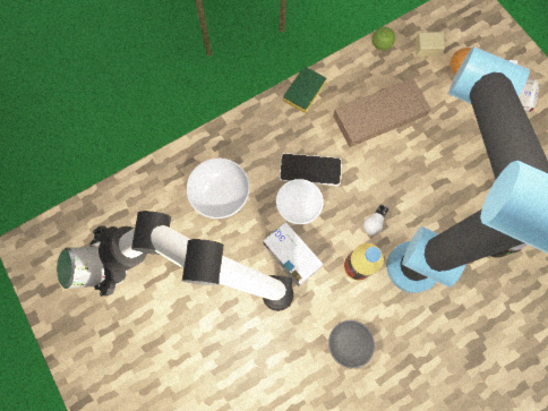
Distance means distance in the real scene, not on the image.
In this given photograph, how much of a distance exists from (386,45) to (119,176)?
768 millimetres

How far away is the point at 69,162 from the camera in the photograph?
7.242 feet

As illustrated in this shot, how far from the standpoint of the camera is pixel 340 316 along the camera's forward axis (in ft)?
3.740

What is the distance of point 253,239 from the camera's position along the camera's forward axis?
3.879ft

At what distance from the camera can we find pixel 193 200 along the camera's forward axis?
116.9cm

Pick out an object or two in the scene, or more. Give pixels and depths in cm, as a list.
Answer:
- sponge (305, 90): 125.6 cm
- box (380, 112): 122.8 cm
- bowl (217, 188): 120.9 cm
- can (80, 267): 86.2 cm

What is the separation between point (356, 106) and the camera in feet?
4.038

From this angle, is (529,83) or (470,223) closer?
(470,223)

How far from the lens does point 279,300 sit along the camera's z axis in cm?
101.5

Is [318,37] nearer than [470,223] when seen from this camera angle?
No

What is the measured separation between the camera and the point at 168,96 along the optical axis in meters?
2.299

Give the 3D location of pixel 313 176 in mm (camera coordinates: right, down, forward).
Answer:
(96, -73, 1217)

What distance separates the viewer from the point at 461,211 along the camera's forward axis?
1208 millimetres

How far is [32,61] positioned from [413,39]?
6.165ft

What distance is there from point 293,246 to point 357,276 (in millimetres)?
155

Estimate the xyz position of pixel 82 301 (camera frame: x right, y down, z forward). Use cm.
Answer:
(-44.8, 22.5, 113.9)

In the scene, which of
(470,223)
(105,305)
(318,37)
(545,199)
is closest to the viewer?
(545,199)

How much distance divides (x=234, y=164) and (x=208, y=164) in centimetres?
6.5
